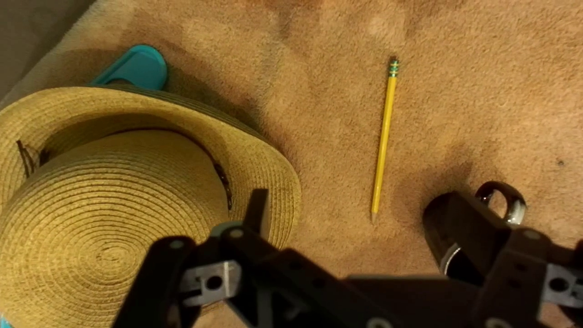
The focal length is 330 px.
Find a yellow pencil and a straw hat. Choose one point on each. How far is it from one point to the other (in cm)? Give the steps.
Yellow pencil: pixel (384, 146), depth: about 32.8 cm
Straw hat: pixel (109, 205), depth: about 23.6 cm
Offset in the image plane: about 22.3 cm
Depth offset = 32.8 - 23.6 = 9.2 cm
Straight-line distance = sqrt(offset in the image plane^2 + depth offset^2) = sqrt(22.3^2 + 9.2^2) = 24.1 cm
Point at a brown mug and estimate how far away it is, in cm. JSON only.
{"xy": [436, 222], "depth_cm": 32.0}
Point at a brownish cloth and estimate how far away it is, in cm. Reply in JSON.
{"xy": [478, 105], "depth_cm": 31.3}
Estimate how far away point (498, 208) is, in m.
0.352
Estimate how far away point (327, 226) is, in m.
0.374
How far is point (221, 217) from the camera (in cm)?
28.4
